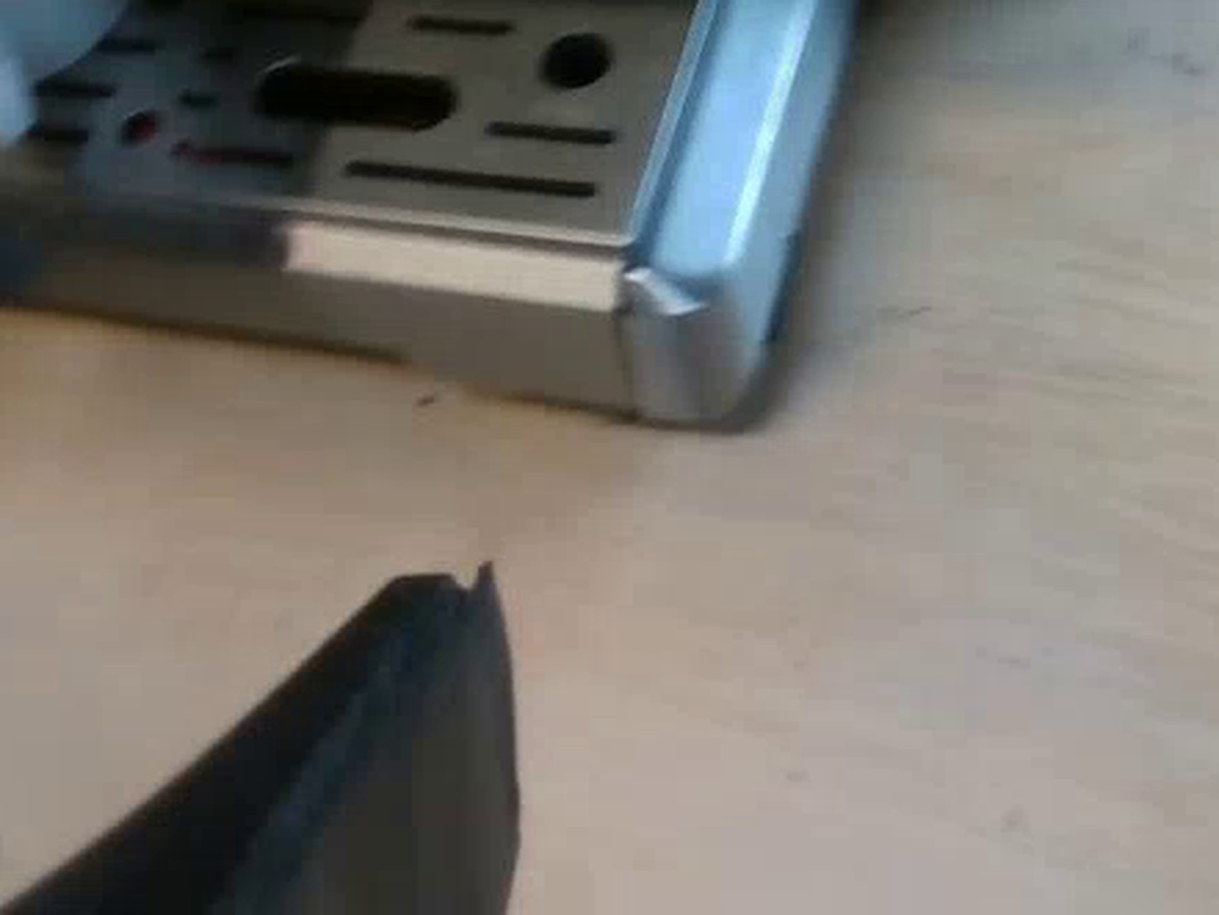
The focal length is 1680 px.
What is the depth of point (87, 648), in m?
0.422
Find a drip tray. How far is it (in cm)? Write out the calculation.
Position in the image: (512, 189)
Edge pixels: (23, 277), (823, 133)
Size in the image = √((823 − 23)² + (277 − 133)²) = 813 px
Real size ≈ 21.3 cm
Distance from the camera = focal length × real size ÷ size in the image = 1680 × 21.3 ÷ 813 = 44.0 cm
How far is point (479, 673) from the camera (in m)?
0.110
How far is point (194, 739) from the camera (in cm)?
40.5
